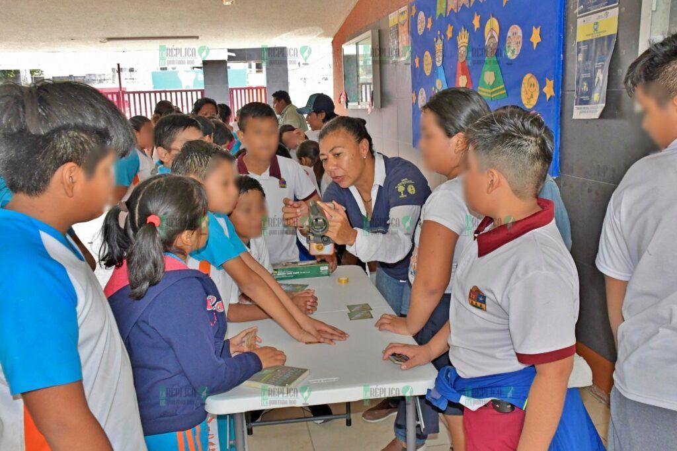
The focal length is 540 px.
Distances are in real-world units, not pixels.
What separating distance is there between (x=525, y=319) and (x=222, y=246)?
99cm

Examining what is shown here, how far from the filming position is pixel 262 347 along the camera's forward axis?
5.18ft

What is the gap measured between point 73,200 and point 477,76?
3.33m

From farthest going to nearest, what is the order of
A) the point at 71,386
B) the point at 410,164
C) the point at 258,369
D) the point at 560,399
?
1. the point at 410,164
2. the point at 258,369
3. the point at 560,399
4. the point at 71,386

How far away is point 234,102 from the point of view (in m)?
15.9

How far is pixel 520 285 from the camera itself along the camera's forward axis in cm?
112

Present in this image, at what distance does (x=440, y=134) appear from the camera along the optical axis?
1.66 m

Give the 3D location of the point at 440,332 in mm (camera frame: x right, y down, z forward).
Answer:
(292, 307, 1536)

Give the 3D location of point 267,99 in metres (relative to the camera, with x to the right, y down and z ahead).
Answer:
(-1.79, -3.18, 13.55)

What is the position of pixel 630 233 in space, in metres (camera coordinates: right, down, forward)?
(0.69, 0.02, 1.27)

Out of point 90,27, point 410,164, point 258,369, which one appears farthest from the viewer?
point 90,27

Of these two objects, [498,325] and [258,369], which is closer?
[498,325]

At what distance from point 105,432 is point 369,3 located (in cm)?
694

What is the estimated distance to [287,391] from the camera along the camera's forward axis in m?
1.36

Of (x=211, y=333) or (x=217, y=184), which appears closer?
(x=211, y=333)

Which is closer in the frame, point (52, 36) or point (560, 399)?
point (560, 399)

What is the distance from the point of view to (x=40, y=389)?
2.55 feet

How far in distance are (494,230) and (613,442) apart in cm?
63

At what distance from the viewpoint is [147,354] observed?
4.16 ft

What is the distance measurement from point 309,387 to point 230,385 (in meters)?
0.20

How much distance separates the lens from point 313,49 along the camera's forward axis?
428 inches

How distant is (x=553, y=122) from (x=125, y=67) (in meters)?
14.6

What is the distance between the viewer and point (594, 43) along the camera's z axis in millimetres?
2520
